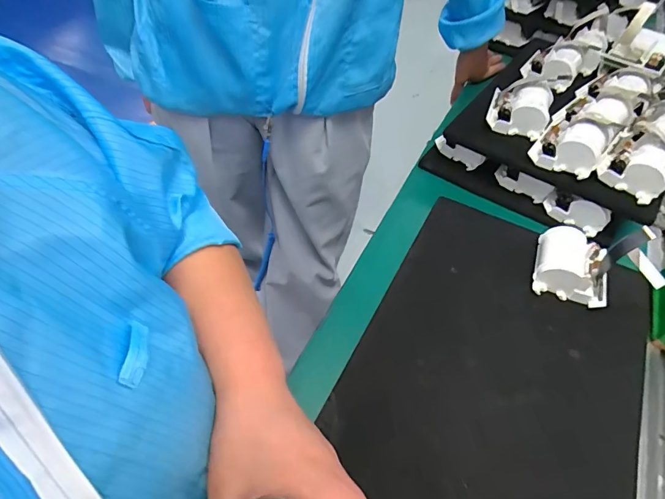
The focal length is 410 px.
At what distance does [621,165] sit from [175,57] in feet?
1.842

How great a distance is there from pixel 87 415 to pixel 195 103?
48.2 centimetres

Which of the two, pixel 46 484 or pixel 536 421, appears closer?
pixel 46 484

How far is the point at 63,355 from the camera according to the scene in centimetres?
18.9

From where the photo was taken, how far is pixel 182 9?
504 millimetres

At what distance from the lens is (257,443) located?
24.6 cm

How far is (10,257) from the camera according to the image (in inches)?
7.29

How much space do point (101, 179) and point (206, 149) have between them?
0.452 meters

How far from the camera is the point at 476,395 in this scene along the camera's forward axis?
1.233ft

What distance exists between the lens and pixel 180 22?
0.514 metres

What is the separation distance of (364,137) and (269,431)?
0.532m

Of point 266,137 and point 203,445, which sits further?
point 266,137

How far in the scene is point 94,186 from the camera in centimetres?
22.0

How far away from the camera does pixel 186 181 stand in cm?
35.0

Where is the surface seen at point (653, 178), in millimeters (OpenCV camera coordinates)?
(344, -76, 439)

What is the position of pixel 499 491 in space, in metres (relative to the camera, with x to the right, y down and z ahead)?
(0.133, 0.193, 0.326)

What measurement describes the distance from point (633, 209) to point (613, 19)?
16.50 inches

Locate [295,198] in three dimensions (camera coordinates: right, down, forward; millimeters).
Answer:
(-62, -84, 685)

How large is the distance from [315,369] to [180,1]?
462mm

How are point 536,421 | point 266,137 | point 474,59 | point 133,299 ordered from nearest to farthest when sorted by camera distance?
point 133,299 → point 536,421 → point 266,137 → point 474,59

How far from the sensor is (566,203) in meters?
0.498

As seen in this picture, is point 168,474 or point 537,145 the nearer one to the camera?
point 168,474

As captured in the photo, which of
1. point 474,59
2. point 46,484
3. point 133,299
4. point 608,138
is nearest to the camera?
point 46,484
